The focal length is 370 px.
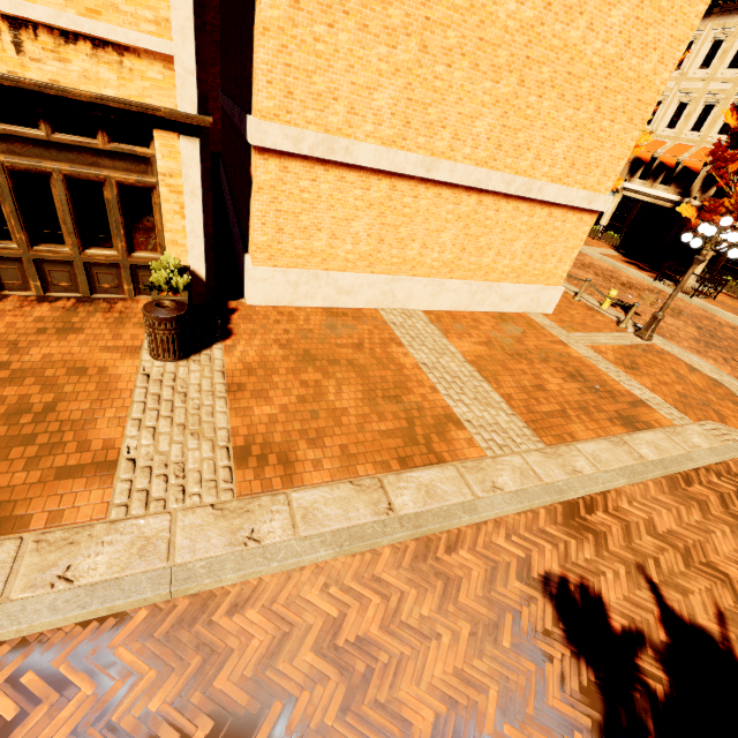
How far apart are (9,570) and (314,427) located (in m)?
3.43

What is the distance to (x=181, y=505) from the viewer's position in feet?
13.6

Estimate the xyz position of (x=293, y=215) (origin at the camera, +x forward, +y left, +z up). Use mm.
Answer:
(7555, 1546, 3152)

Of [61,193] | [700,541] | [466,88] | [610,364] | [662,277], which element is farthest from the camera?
[662,277]

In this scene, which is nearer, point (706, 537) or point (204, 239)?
point (706, 537)

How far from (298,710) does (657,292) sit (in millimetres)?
21696

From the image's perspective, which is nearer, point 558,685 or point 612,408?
point 558,685

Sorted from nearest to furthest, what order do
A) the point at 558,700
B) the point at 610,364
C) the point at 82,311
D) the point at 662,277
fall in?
the point at 558,700, the point at 82,311, the point at 610,364, the point at 662,277

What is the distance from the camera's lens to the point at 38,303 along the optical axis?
22.0ft

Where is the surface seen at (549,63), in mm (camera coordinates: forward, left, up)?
(7500, -3668, 6199)

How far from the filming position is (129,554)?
3.63 meters

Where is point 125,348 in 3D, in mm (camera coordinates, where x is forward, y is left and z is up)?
(6172, 4079, 338)

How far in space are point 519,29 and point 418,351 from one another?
6364 millimetres

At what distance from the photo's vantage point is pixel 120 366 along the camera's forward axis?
19.1 feet

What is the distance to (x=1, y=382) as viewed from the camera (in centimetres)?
508

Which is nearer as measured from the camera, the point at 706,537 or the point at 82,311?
the point at 706,537

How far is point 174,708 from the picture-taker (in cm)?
292

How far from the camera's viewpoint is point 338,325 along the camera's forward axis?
8.31 meters

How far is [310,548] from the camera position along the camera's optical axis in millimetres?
4027

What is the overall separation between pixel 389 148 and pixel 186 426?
6.34m

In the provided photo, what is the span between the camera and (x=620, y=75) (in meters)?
8.14

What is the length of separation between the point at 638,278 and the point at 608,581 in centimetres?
2001

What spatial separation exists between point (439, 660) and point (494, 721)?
60 cm
